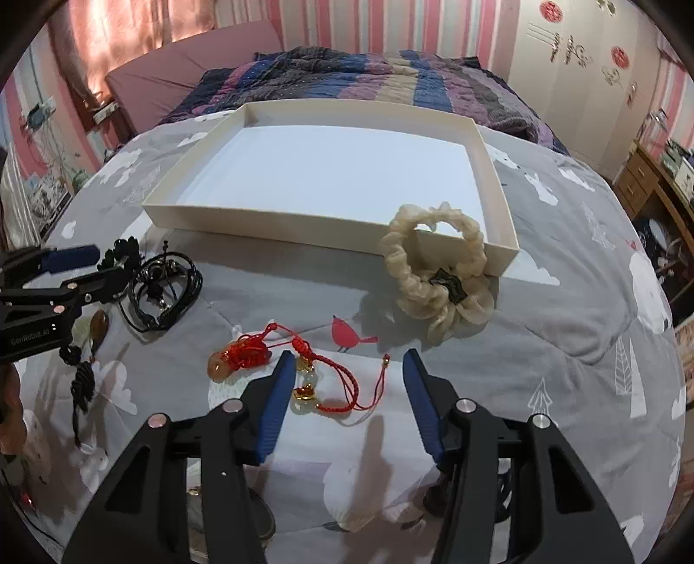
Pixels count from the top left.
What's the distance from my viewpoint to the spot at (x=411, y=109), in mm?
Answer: It's 287 millimeters away.
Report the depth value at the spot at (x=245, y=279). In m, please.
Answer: 0.187 meters from the camera.
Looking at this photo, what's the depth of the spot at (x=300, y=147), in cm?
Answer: Estimated at 28.2 centimeters.
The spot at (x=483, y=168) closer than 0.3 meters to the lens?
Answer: Yes.
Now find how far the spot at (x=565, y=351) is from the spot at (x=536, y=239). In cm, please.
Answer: Estimated: 11.1 centimeters.
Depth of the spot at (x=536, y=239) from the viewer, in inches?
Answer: The camera is 8.1 inches from the spot at (x=536, y=239).
